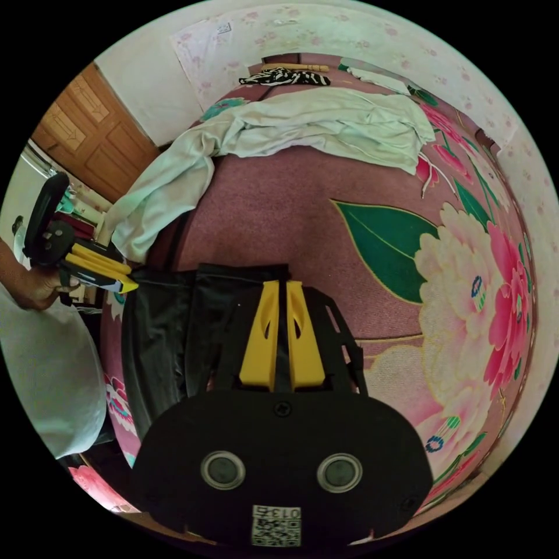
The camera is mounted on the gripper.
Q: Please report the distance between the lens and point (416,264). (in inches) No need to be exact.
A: 9 in
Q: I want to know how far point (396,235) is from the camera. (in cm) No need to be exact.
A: 23 cm
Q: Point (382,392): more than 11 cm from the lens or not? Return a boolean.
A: true
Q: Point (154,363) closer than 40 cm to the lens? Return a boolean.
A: true
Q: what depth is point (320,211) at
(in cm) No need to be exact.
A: 24 cm
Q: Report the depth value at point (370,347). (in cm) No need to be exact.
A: 20 cm
